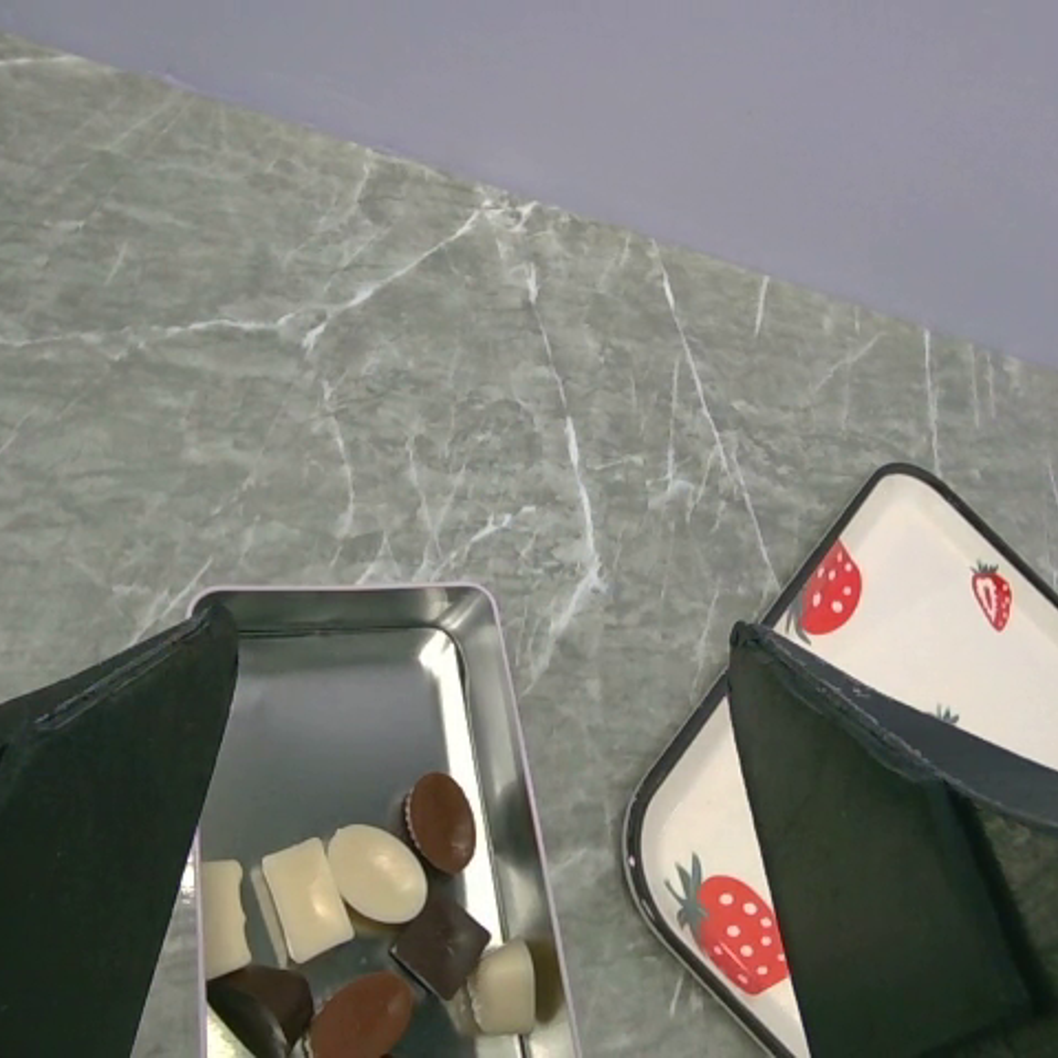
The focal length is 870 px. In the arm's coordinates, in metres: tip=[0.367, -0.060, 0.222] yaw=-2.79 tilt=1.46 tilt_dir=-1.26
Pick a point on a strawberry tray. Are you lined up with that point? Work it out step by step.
Strawberry tray: pixel (915, 600)
Where the gripper would land if lowered straight down: (287, 856)
Gap right in the picture ≈ 0.339 m
Gap up in the picture ≈ 0.179 m
Picture right, in the arm's axes = (cos(yaw), sin(yaw)) = (cos(-2.79), sin(-2.79)) = (-0.939, -0.344)
Picture up, in the arm's axes = (-sin(yaw), cos(yaw)) = (0.344, -0.939)
Move = gap right * picture right + gap up * picture up = 0.339 * (-0.939, -0.344) + 0.179 * (0.344, -0.939) = (-0.257, -0.285) m
New position = tip + move = (0.367, -0.060) + (-0.257, -0.285) = (0.110, -0.345) m
Length of the move = sqrt((-0.257)^2 + (-0.285)^2) = 0.384 m
Lined up (within 0.02 m)? 0.384 >= 0.02, so no
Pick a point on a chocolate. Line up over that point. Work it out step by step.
Chocolate: pixel (439, 946)
Where the gripper would land if lowered straight down: (287, 856)
Gap right in the picture ≈ 0.056 m
Gap up in the picture ≈ -0.025 m
Picture right, in the arm's axes = (cos(yaw), sin(yaw)) = (cos(-2.79), sin(-2.79)) = (-0.939, -0.344)
Picture up, in the arm's axes = (-sin(yaw), cos(yaw)) = (0.344, -0.939)
Move = gap right * picture right + gap up * picture up = 0.056 * (-0.939, -0.344) + (-0.025) * (0.344, -0.939) = (-0.061, 0.004) m
New position = tip + move = (0.367, -0.060) + (-0.061, 0.004) = (0.306, -0.056) m
Length of the move = sqrt((-0.061)^2 + 0.004^2) = 0.061 m
Already lined up (within 0.02 m)? 0.061 >= 0.02, so no
